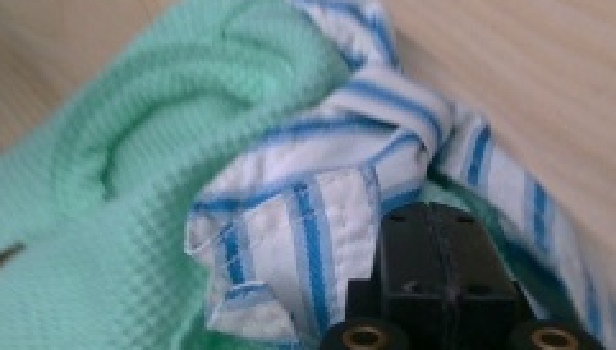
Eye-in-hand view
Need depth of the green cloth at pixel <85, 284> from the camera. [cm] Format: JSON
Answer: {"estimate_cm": 10.4}
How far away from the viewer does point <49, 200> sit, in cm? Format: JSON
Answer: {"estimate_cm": 16.2}
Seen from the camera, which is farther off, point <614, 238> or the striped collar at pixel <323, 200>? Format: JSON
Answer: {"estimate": "point <614, 238>"}
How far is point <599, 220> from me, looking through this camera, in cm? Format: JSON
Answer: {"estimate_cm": 12.8}
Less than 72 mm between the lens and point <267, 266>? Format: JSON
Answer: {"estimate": false}
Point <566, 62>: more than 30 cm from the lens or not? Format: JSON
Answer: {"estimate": false}
